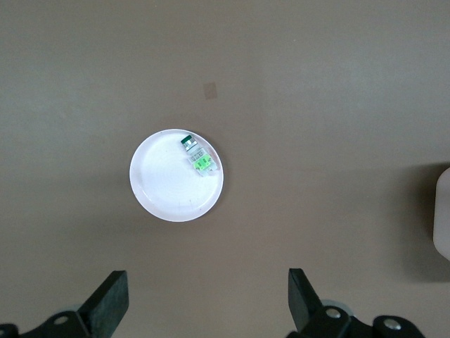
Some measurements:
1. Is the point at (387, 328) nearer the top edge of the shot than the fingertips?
no
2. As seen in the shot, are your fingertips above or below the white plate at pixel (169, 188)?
below
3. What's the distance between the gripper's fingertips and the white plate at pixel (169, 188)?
0.410m
